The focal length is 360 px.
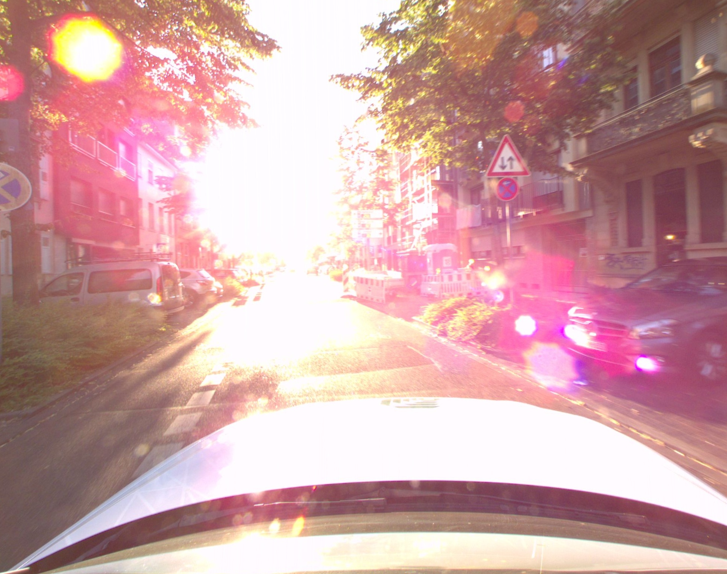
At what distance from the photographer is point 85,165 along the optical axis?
9356mm

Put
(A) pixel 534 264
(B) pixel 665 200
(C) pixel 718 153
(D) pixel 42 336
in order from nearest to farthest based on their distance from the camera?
(D) pixel 42 336, (C) pixel 718 153, (B) pixel 665 200, (A) pixel 534 264

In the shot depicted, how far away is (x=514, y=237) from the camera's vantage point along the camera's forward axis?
16773 millimetres

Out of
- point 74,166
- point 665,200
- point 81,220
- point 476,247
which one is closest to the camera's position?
point 81,220

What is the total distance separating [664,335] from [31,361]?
7631 mm

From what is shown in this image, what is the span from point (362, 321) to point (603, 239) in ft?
28.7

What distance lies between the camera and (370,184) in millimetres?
22426

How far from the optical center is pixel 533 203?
50.0 ft

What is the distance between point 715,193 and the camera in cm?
810

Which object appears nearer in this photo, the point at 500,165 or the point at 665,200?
the point at 500,165

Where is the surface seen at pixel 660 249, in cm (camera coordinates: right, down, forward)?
(899, -107, 988)

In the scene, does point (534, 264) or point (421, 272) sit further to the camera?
point (421, 272)

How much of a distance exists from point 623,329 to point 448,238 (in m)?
20.7

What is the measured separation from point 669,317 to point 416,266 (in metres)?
14.4

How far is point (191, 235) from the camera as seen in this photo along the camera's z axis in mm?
38548

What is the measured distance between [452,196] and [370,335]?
668 inches

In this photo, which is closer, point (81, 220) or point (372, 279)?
point (81, 220)

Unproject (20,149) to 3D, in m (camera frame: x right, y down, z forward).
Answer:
(-4.27, -1.74, 5.01)

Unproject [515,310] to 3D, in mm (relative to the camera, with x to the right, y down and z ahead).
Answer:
(3124, 490, 7130)

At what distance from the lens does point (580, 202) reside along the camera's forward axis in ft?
40.0

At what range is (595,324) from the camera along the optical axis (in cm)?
443

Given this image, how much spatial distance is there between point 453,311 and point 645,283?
12.6ft

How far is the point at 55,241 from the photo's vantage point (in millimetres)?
17436
